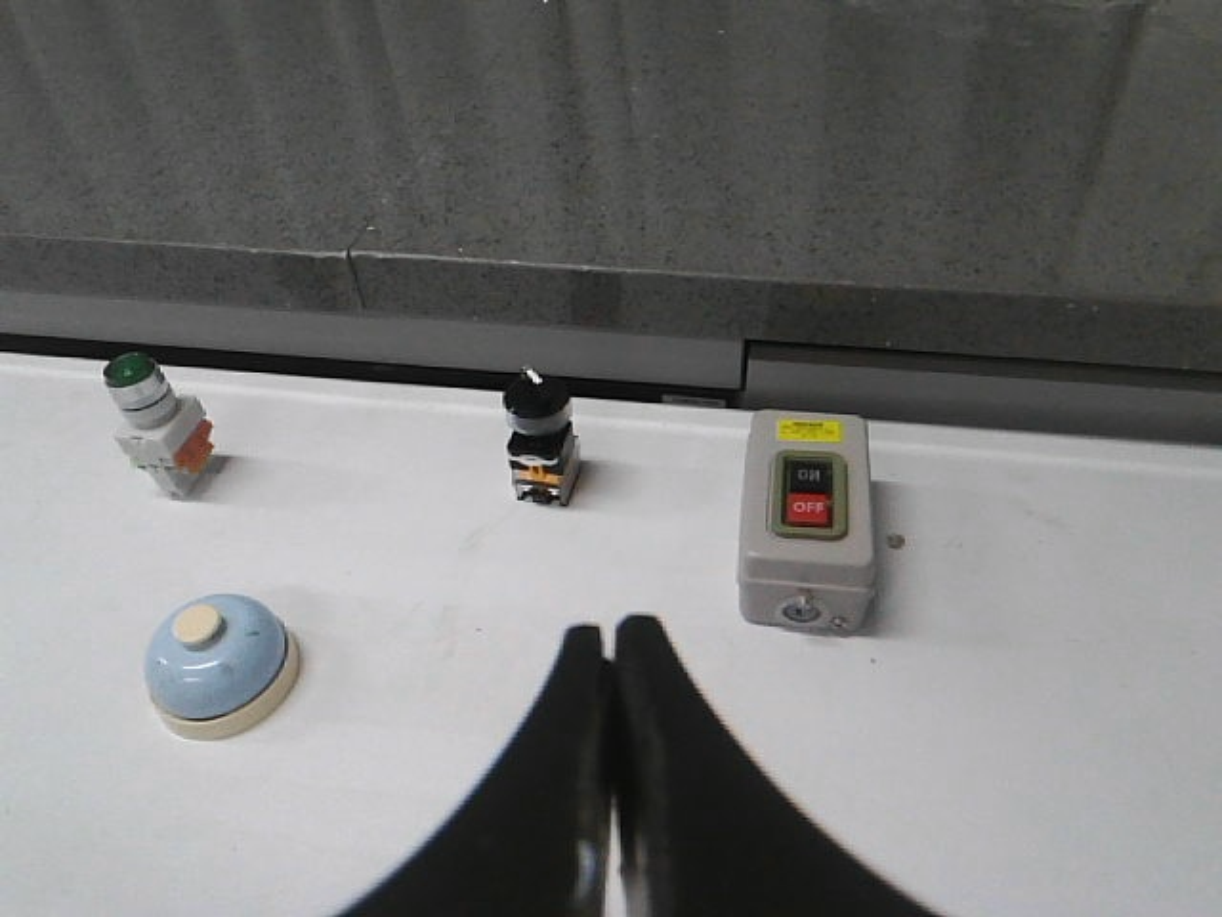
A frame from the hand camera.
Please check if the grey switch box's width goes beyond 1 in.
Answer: Yes.
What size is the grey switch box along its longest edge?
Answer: Approximately 4.2 in.
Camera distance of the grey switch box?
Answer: Approximately 16.5 in.
